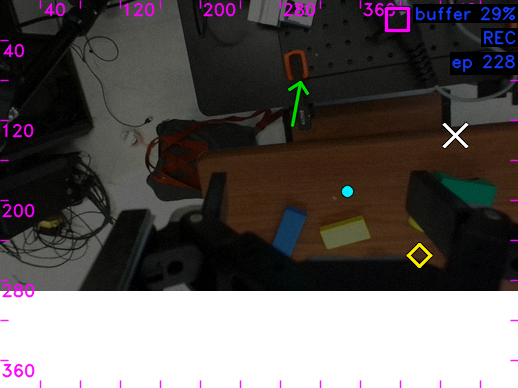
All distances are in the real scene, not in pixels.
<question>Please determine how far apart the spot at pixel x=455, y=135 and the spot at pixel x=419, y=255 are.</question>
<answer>7.0 in.</answer>
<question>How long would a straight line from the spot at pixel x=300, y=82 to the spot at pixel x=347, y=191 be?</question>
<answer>6.5 in.</answer>
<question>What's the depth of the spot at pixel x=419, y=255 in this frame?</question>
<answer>18.4 in.</answer>
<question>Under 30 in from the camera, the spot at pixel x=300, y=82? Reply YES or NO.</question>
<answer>YES.</answer>
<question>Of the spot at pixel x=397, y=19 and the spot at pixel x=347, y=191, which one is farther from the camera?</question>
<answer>The spot at pixel x=347, y=191.</answer>
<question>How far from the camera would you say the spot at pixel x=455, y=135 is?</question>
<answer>16.4 in.</answer>
